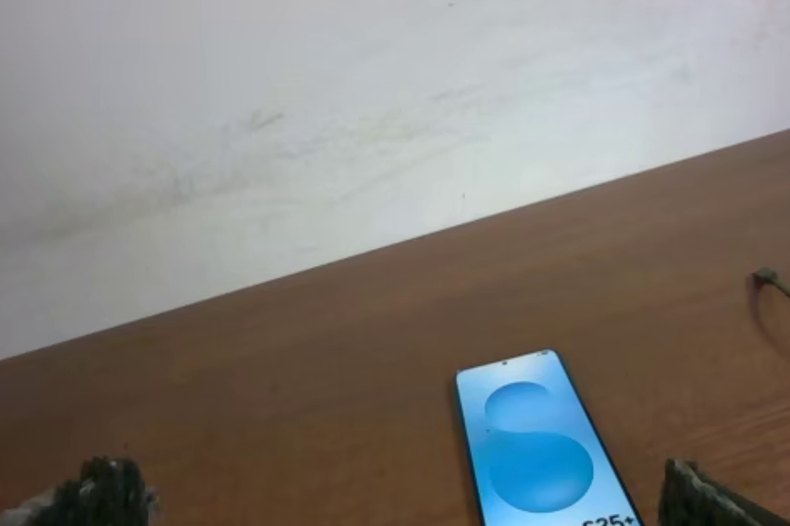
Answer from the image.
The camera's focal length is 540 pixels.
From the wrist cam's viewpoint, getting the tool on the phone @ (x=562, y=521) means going down.
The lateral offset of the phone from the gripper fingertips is 7.4 centimeters to the right.
